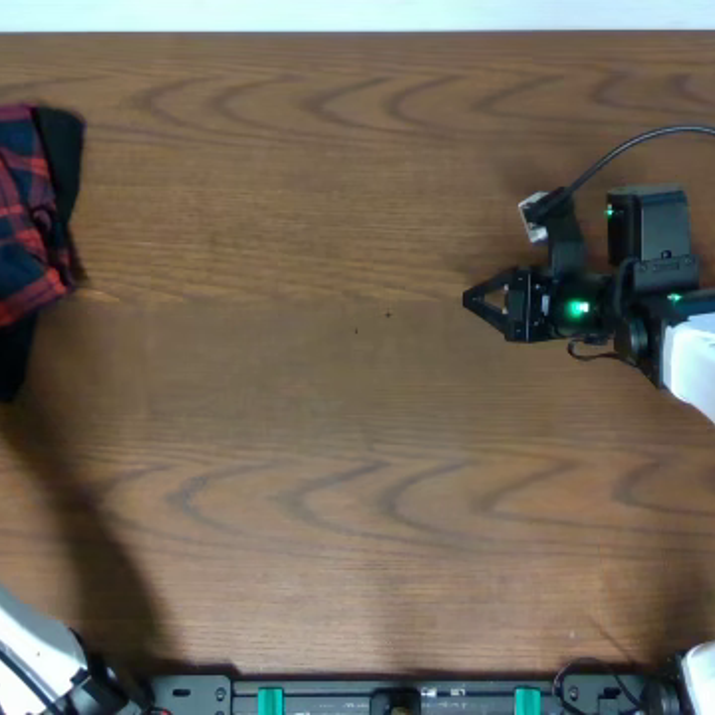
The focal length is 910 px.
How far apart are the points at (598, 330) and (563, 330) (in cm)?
3.5
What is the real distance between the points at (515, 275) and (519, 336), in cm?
6.4
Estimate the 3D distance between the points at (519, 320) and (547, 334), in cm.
3.5
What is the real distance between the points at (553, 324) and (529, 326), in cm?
2.8
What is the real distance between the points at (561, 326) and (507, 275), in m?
0.07
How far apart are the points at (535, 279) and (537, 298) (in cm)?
1.8
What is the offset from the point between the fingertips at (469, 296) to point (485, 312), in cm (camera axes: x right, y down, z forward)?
1.2, 1.6, -2.3
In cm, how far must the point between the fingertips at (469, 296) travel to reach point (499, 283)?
4.8
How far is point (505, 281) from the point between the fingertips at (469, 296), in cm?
5.7
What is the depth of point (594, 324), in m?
0.76
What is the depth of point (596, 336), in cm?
77.1
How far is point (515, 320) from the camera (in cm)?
78.7
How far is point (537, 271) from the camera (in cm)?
77.4
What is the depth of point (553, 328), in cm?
79.3
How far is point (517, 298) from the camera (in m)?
0.81
